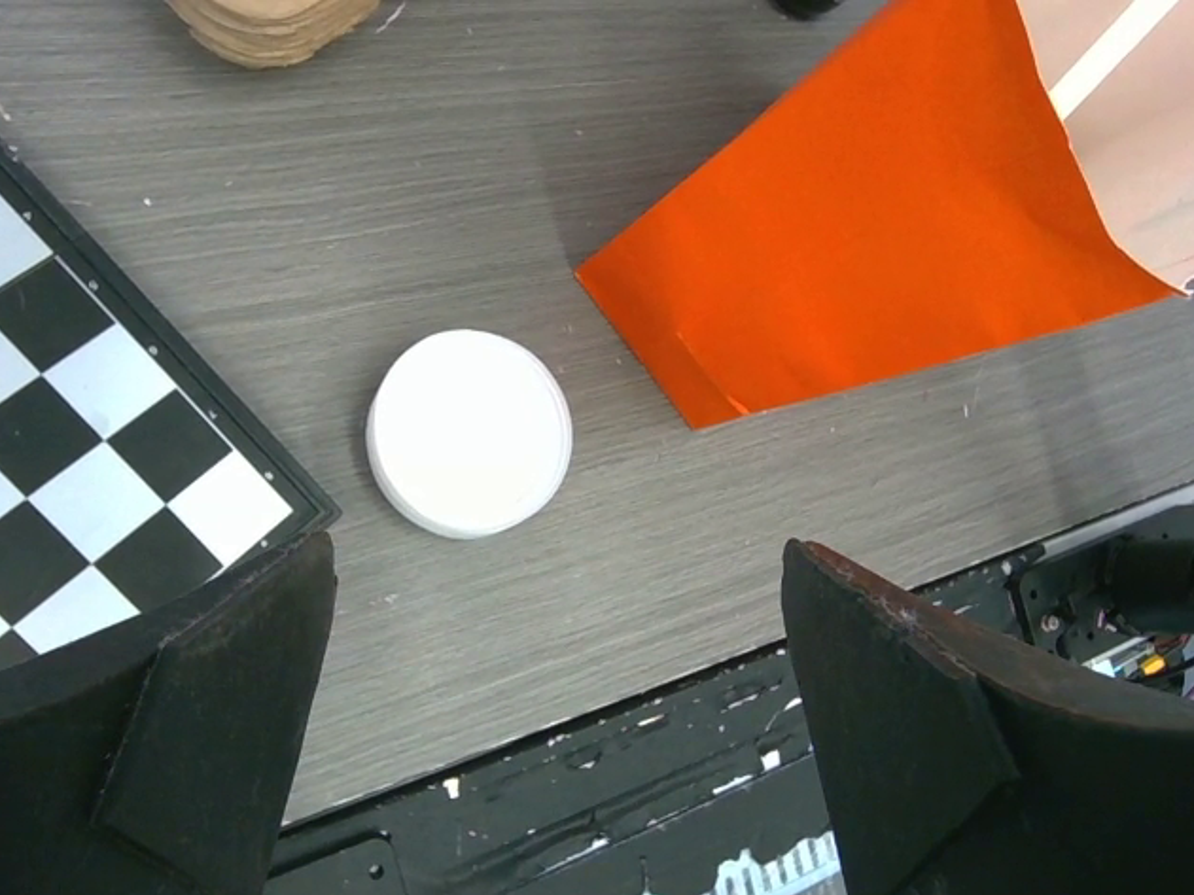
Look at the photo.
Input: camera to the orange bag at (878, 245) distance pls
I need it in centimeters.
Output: Around 28.2 centimeters.
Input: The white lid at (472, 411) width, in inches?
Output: Around 3.6 inches.
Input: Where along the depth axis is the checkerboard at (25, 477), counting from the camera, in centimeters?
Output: Around 32.0 centimeters.
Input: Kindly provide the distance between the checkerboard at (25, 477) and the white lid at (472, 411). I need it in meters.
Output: Around 0.180 meters.
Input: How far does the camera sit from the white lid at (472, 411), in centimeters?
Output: Around 36.9 centimeters.
